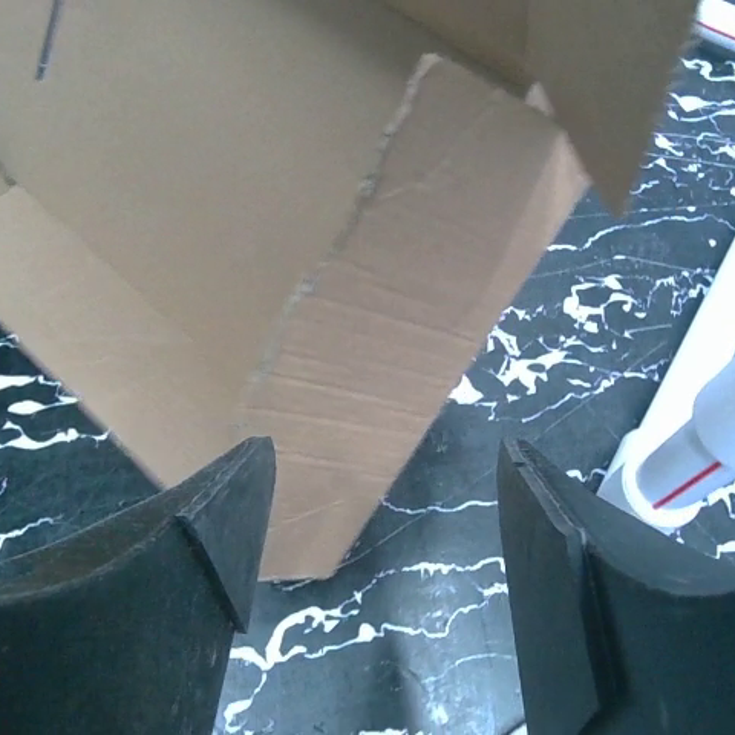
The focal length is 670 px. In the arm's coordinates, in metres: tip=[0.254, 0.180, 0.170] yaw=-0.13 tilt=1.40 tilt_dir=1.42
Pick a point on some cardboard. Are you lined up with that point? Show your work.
Cardboard: pixel (231, 190)
Spot straight below the gripper: (359, 598)
Offset right in the picture: about -0.057 m
Offset up in the picture: about 0.134 m
Picture right, in the arm's axes = (cos(yaw), sin(yaw)) = (cos(-0.13), sin(-0.13)) = (0.992, -0.130)
Picture up, in the arm's axes = (-sin(yaw), cos(yaw)) = (0.130, 0.992)
Move = offset right * picture right + offset up * picture up = -0.057 * (0.992, -0.130) + 0.134 * (0.130, 0.992) = (-0.039, 0.140) m
Goal = tip + move = (0.254, 0.180) + (-0.039, 0.140) = (0.215, 0.320) m
Length of the move = sqrt((-0.039)^2 + 0.140^2) = 0.145 m
Lined up (within 0.02 m)? 0.145 >= 0.02, so no
